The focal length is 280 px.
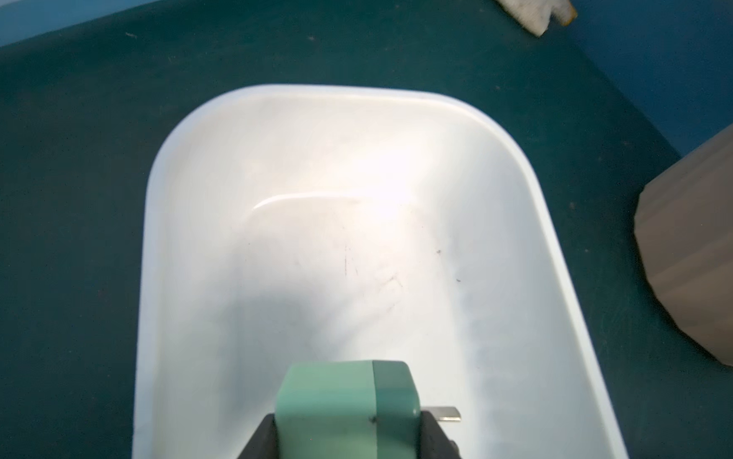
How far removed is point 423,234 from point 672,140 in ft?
0.859

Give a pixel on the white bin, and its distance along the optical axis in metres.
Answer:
(176, 168), 0.098 metres

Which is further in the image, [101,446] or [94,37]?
[94,37]

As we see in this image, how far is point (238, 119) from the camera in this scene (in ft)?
0.378

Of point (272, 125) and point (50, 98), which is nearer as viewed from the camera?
point (272, 125)

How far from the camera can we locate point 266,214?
6.35 inches

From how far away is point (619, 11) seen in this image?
0.270m

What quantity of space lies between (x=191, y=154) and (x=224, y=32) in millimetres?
146

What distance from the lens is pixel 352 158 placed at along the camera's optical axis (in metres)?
0.155

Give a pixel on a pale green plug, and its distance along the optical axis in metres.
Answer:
(341, 402), 0.081 metres

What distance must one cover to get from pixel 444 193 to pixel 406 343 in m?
0.085

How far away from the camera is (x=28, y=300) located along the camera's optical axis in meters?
0.123

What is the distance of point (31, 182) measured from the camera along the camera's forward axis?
0.462 ft

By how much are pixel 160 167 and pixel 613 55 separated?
0.368m

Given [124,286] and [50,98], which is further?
[50,98]

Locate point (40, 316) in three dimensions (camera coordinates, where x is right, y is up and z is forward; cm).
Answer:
(-15.7, -3.9, 12.2)

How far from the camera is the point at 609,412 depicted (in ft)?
0.357

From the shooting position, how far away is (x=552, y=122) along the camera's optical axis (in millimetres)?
250

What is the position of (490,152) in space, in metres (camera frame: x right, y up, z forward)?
(0.061, 0.035, 0.146)
